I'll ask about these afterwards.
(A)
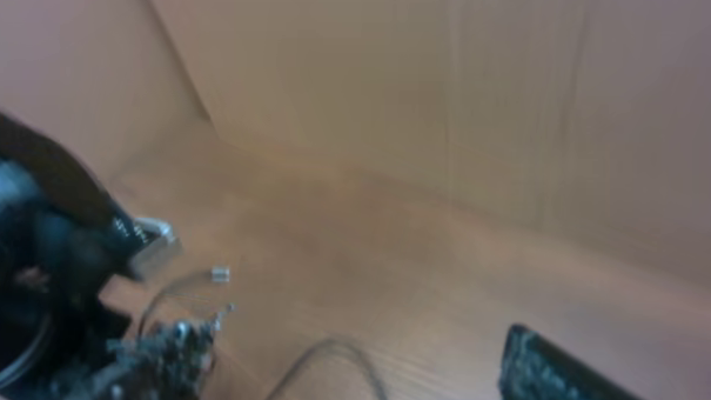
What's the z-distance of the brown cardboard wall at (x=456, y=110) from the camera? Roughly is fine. 0.51 m
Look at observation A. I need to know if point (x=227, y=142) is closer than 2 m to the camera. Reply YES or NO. YES
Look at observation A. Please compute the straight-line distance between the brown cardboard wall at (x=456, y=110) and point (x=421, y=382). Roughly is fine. 0.35 m
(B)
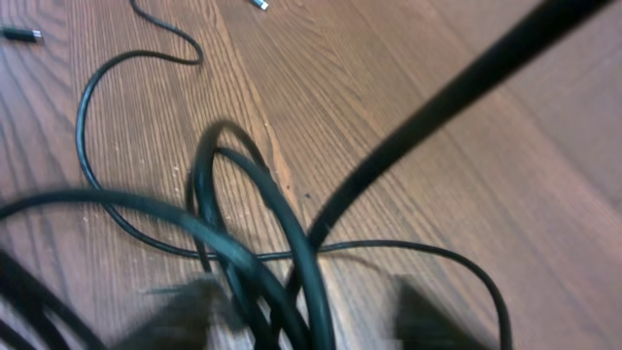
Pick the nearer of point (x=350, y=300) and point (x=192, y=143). Point (x=350, y=300)
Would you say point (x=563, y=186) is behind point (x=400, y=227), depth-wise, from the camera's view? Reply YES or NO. YES
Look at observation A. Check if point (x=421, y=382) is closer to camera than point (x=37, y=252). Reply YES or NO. NO
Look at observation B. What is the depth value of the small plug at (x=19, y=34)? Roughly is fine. 0.30 m
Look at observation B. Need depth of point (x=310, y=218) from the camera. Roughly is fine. 0.27 m
